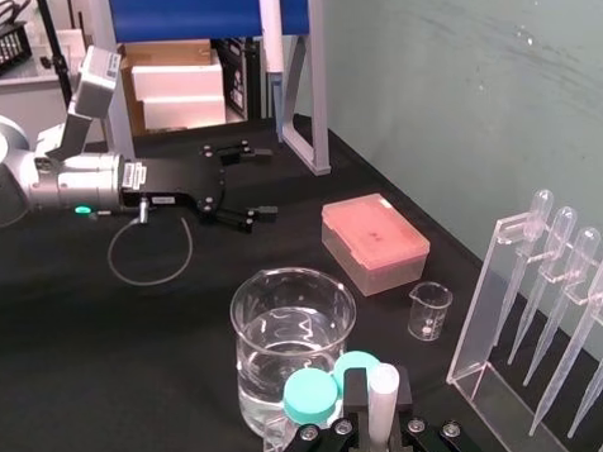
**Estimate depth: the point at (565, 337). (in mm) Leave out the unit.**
522

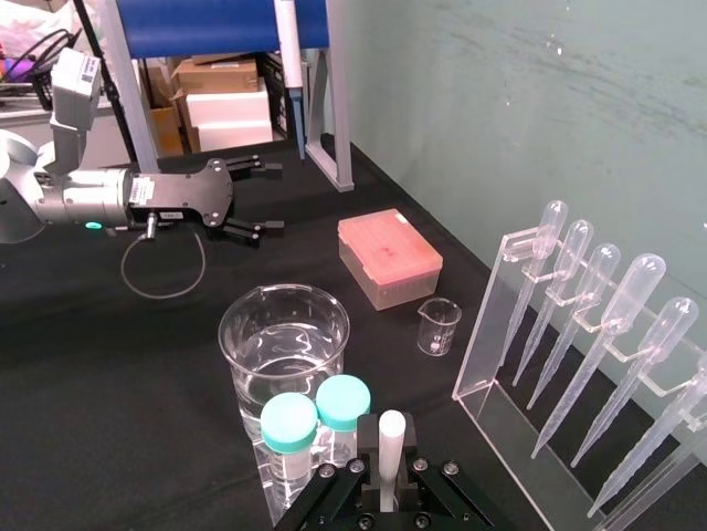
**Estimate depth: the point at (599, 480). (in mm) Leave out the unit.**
358

